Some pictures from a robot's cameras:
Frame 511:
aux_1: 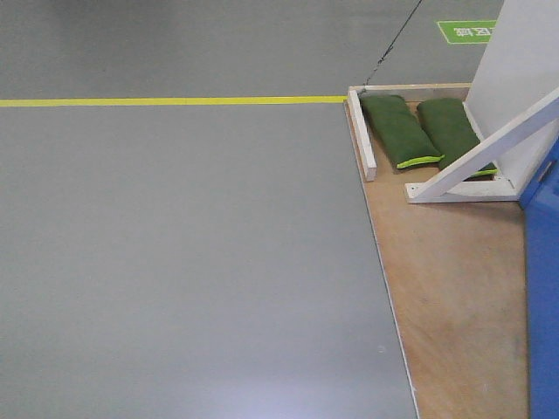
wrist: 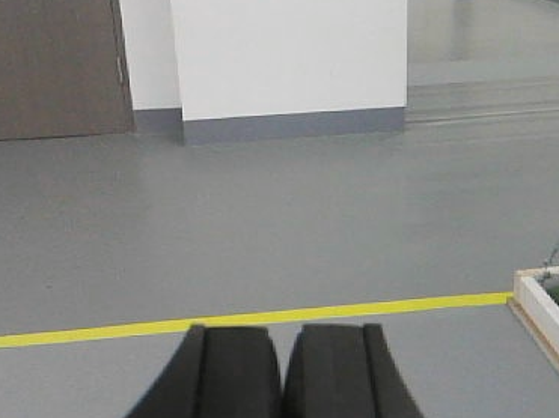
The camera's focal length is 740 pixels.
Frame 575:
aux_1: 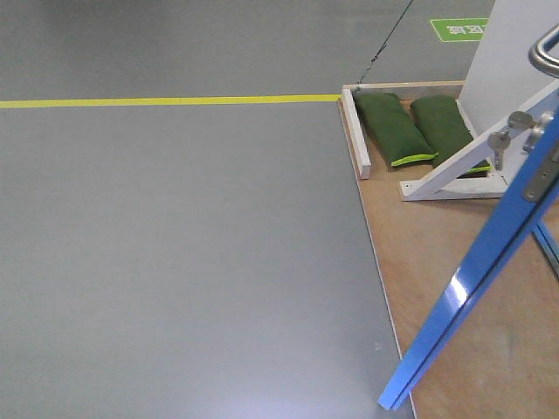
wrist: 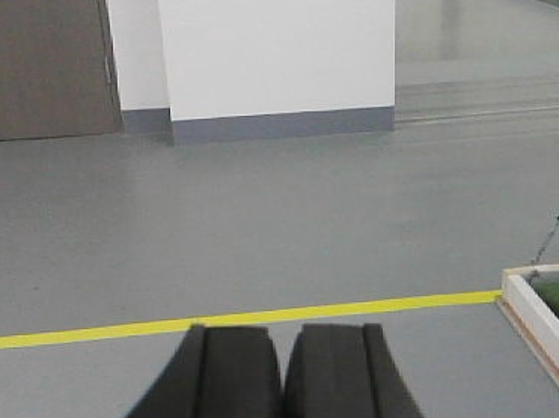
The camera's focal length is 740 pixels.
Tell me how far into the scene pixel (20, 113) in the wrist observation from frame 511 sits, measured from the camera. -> About 10.8 feet.
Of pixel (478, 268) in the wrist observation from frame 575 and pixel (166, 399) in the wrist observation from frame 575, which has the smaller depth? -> Pixel (166, 399) in the wrist observation from frame 575.
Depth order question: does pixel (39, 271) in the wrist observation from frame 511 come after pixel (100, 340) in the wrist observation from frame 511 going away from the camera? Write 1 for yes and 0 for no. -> 1
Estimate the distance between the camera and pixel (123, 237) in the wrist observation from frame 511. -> About 7.6 feet.
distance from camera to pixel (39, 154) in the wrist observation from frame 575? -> About 10.3 feet.
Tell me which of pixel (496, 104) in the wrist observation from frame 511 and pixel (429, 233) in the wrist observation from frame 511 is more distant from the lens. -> Pixel (496, 104) in the wrist observation from frame 511.
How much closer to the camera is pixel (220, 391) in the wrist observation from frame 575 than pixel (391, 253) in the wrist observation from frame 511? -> 6.6 feet.
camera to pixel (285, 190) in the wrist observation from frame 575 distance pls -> About 8.5 feet.
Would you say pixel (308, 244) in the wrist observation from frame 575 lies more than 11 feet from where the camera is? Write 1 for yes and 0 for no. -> 0
